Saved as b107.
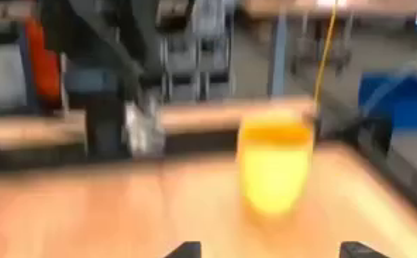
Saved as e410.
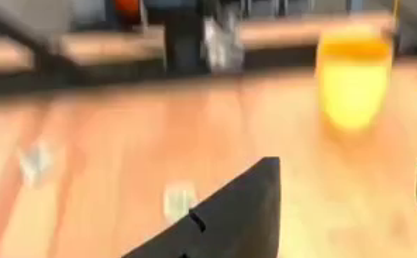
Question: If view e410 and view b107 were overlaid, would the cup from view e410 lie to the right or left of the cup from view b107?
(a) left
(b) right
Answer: (b)

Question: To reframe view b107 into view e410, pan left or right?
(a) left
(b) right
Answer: (a)

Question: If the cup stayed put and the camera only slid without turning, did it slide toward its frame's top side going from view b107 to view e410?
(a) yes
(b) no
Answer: (b)

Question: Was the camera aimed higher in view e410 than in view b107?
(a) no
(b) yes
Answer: (a)

